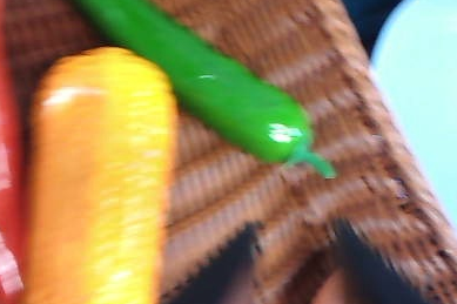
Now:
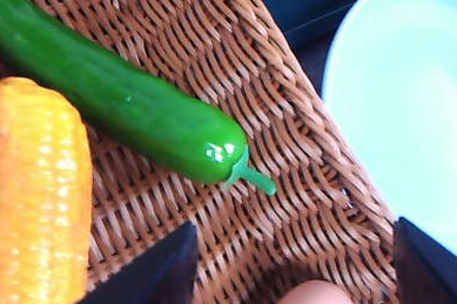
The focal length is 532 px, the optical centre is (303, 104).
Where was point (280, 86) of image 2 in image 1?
[346, 76]
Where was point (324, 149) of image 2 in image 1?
[382, 139]
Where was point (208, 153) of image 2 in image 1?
[273, 133]
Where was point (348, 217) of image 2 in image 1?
[399, 206]
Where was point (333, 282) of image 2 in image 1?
hidden
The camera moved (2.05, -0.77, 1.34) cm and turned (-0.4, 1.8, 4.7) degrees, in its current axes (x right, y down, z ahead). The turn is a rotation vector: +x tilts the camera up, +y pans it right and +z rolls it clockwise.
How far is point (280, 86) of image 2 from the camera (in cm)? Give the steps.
Same point in image 1: (346, 76)
Lens distortion: small
With the camera's turn undone = (346, 76) rotated by (0.4, -1.8, -4.7) degrees = (327, 70)
Disparity in x = 327 - 280 = 47 px
Pixels from centre = 327 - 303 = 24 px
Depth = (focal length * move right - pixels from centre * move ahead) / disparity = (532 * 2.05 - 24 * 1.34) / 47 = (1090.6 - 32.16) / 47 = 1058.44 / 47 = 22.5 cm
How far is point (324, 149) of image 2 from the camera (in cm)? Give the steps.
Same point in image 1: (382, 139)
Lens distortion: small
With the camera's turn undone = (382, 139) rotated by (0.4, -1.8, -4.7) degrees = (367, 129)
Disparity in x = 367 - 324 = 43 px
Pixels from centre = 367 - 303 = 64 px
Depth = (focal length * move right - pixels from centre * move ahead) / disparity = (532 * 2.05 - 64 * 1.34) / 43 = (1090.6 - 85.76) / 43 = 1004.84 / 43 = 23.4 cm
